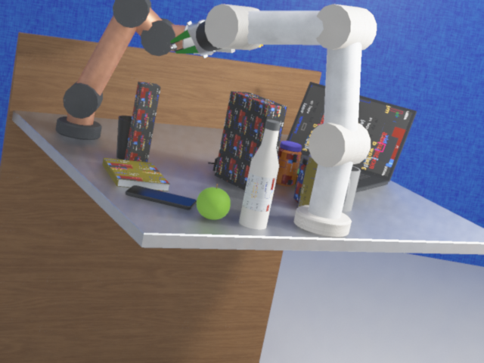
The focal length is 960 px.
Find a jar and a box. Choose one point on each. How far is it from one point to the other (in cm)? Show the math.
Jar: pixel (288, 162), depth ≈ 245.7 cm
Box: pixel (142, 122), depth ≈ 233.8 cm
Gap across the image ≈ 37.4 cm
Depth gap = 245.7 − 233.8 = 11.9 cm
Distance = √(gap across the image² + depth gap²) = √(37.4² + 11.9²) = 39.2 cm
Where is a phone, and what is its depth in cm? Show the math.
Position in the image: (161, 197)
Opposite edges: (128, 189), (193, 205)
Size in the image = √((193 − 128)² + (205 − 189)²) = 67 px
Physical size ≈ 15.1 cm
Distance = focal length × physical size ÷ size in the image = 960 × 15.1 ÷ 67 = 216.4 cm
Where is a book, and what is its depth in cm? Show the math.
Position in the image: (134, 174)
Opposite edges: (107, 171), (164, 177)
Size in the image = √((164 − 107)² + (177 − 171)²) = 57 px
Physical size ≈ 13.3 cm
Distance = focal length × physical size ÷ size in the image = 960 × 13.3 ÷ 57 = 224.0 cm
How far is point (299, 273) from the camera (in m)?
4.472
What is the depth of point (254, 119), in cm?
232.4
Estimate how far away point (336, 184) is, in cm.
209.7
